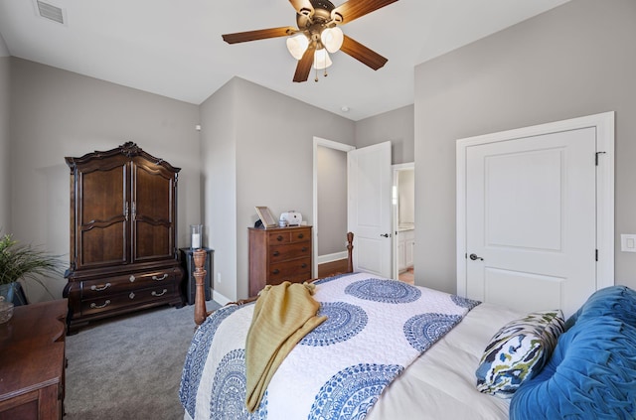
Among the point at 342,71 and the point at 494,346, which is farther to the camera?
the point at 342,71

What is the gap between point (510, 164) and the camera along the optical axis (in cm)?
232

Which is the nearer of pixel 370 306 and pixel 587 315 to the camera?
pixel 587 315

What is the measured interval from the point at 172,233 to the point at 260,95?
215 cm

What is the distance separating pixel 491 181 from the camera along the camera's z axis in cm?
241

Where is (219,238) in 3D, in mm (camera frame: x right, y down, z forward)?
(-1363, 397, 3576)

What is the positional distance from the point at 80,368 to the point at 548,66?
461 cm

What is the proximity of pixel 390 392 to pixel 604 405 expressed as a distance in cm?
54

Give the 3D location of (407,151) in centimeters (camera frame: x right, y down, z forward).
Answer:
(141, -92, 406)

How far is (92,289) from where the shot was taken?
9.27ft

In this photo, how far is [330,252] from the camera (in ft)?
18.1

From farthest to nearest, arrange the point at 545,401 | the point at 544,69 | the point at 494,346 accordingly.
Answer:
the point at 544,69
the point at 494,346
the point at 545,401

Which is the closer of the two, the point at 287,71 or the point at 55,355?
the point at 55,355

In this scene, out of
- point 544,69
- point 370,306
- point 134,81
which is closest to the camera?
point 370,306

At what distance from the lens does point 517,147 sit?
2275mm

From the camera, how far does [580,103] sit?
6.57ft

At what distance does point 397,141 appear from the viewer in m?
4.19

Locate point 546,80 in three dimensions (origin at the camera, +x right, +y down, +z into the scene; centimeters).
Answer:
(189, -107, 215)

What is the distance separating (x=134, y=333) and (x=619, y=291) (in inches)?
148

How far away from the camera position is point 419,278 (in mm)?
2924

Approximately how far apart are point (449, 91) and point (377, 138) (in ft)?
6.07

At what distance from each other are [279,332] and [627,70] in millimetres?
2905

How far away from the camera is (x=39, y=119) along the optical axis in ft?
9.71
